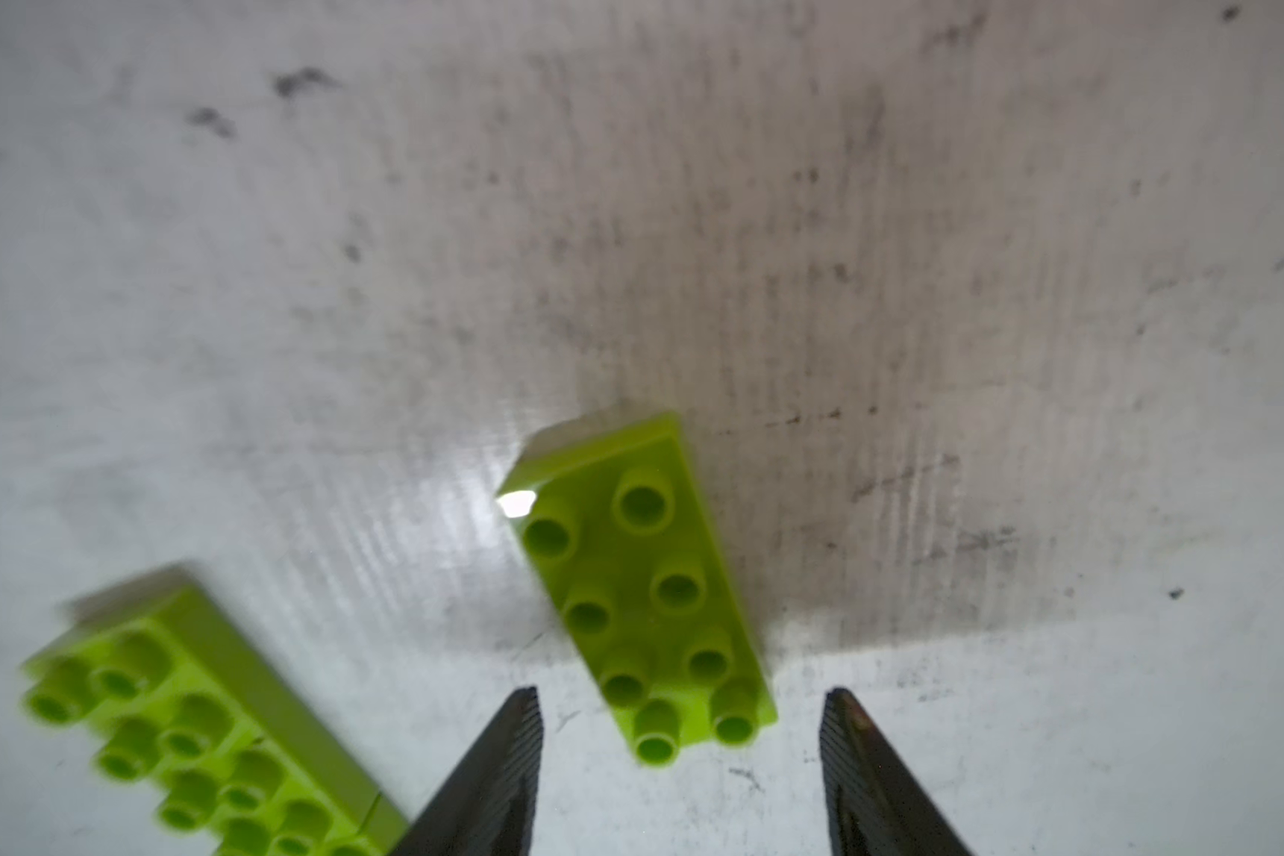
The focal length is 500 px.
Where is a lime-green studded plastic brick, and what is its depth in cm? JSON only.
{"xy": [603, 508], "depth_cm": 8.1}
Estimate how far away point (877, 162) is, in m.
0.08
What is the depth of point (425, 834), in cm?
6.4
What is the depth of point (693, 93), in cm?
7.2
